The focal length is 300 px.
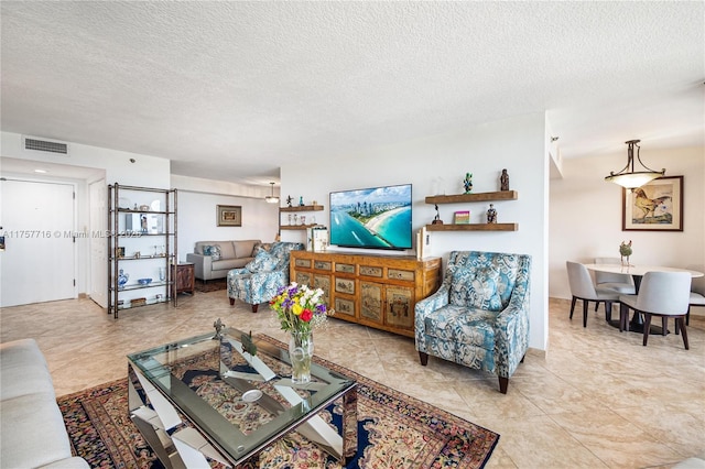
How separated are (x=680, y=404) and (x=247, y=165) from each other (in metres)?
6.01

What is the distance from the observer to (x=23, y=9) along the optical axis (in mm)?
1576

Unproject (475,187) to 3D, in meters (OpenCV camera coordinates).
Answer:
(1.38, -0.52, 3.32)

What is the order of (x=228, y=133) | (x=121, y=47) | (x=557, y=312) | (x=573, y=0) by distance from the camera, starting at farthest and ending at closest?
(x=557, y=312) > (x=228, y=133) > (x=121, y=47) > (x=573, y=0)

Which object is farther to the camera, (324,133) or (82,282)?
(82,282)

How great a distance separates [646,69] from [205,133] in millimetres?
4226

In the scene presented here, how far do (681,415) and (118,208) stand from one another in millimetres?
6334

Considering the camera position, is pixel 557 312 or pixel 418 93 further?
pixel 557 312

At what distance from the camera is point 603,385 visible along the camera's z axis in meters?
2.37

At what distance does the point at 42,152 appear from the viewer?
381 centimetres

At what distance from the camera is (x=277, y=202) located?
8.38 metres

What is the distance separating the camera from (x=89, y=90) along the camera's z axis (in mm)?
2498

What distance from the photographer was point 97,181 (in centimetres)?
490

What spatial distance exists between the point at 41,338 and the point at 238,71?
3774 millimetres

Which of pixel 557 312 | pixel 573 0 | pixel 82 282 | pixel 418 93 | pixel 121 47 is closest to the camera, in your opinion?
pixel 573 0

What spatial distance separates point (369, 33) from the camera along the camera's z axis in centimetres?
177

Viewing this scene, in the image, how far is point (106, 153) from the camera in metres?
4.34

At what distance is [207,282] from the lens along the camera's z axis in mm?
7117

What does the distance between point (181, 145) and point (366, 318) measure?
11.5 ft

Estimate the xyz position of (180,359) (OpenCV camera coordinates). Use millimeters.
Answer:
(-1186, 860, 2037)

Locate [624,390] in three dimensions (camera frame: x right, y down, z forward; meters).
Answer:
(2.11, 1.21, 2.31)

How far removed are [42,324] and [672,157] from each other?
29.4ft

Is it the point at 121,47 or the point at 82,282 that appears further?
the point at 82,282
